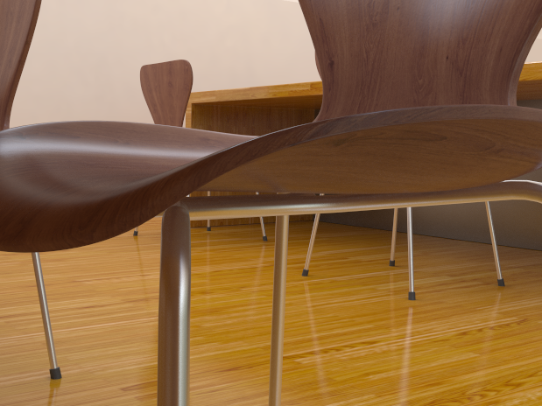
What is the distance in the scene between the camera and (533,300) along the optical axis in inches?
77.5

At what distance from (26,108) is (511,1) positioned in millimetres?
3341

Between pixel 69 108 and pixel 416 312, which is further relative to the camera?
pixel 69 108

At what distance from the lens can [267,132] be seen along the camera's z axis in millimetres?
3719

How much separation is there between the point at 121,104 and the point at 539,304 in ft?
8.26

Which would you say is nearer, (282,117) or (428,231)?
(428,231)

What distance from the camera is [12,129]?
1.89 feet

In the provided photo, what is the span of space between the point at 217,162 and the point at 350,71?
359mm

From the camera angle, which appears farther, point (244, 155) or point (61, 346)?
point (61, 346)

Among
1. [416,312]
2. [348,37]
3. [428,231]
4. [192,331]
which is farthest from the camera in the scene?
[428,231]

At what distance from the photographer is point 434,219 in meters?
3.31

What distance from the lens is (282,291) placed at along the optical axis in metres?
0.72

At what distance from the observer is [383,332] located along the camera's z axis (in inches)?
63.0

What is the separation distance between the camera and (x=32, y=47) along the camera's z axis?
11.7 ft

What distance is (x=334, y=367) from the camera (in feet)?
4.38

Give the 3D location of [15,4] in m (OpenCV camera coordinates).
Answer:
(-0.44, -0.34, 1.31)

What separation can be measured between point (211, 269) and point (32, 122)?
1672 millimetres

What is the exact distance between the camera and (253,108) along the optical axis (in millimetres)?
3658

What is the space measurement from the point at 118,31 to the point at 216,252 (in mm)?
1618

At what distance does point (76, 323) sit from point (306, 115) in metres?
2.42

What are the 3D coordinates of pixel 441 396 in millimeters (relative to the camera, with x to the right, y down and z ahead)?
(259, 295, 1196)

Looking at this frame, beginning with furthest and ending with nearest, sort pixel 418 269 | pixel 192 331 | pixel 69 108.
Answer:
pixel 69 108
pixel 418 269
pixel 192 331

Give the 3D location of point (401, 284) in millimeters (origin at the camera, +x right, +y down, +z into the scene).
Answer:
(357, 225, 2152)
